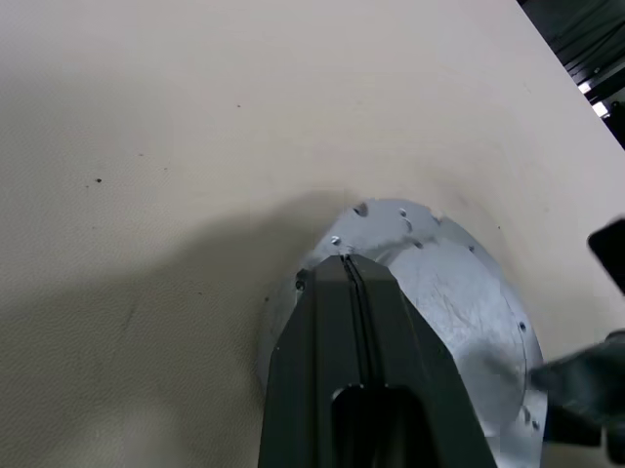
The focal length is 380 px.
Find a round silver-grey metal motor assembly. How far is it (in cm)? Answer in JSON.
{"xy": [450, 278], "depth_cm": 11.7}
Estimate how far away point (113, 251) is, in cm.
10.9
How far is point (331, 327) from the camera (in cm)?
6.5
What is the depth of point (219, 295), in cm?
12.0
